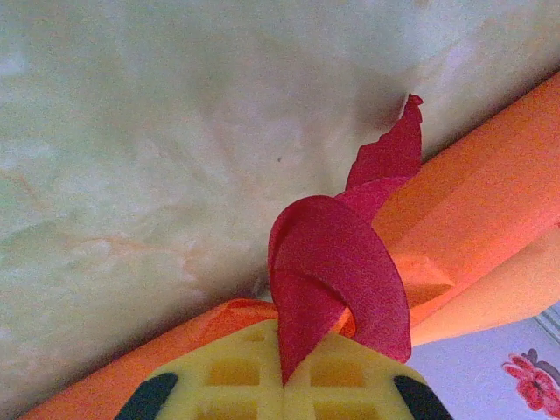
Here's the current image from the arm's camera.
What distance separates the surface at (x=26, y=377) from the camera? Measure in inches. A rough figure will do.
Its depth is about 6 inches.

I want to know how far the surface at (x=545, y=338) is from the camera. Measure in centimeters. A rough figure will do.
That's 65 centimeters.

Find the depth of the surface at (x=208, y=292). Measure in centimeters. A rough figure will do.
I'd estimate 17 centimeters.

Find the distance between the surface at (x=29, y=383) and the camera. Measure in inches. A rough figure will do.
6 inches or so.

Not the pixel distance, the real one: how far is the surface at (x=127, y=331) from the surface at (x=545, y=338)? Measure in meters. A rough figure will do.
Best guess: 0.79 meters.

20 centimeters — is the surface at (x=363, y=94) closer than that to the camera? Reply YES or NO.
YES

